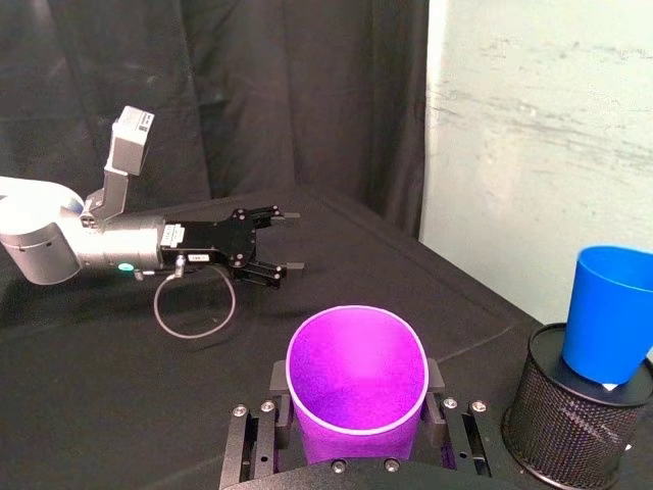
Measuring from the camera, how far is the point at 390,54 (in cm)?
87.0

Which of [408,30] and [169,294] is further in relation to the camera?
[408,30]

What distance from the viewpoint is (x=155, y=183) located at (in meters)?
0.797

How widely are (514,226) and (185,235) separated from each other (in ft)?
2.193

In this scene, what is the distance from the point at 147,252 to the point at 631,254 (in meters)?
0.417

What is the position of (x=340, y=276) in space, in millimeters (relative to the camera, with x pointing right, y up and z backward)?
(21, -44, -583)

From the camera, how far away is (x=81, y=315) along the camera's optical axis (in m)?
0.499

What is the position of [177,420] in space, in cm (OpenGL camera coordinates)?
(-13.6, -16.0, -36.5)

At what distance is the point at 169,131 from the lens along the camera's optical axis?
0.767m

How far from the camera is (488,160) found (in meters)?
0.855

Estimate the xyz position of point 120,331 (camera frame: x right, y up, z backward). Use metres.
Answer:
(-0.244, -0.102, -0.475)

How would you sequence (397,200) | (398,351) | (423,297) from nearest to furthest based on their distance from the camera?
1. (398,351)
2. (423,297)
3. (397,200)

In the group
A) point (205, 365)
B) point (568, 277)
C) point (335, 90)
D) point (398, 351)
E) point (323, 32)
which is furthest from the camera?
point (335, 90)

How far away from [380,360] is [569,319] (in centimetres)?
19.1

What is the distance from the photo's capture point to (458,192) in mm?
959

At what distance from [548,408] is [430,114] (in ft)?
2.732

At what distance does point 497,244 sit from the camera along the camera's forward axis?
0.878 m

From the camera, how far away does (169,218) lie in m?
0.773

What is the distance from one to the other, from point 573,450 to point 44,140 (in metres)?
0.846

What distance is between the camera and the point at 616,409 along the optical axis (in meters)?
0.259

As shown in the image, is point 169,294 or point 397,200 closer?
point 169,294

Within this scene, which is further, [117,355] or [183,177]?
[183,177]

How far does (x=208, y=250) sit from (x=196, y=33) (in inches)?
19.91
